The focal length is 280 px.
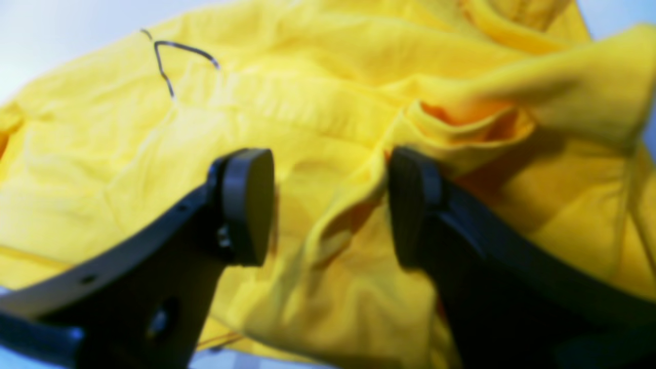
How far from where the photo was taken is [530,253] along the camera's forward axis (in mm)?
59

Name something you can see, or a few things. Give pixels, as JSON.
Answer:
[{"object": "cloth", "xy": [308, 77]}]

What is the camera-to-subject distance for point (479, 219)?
0.070 metres

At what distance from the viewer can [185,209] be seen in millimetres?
78
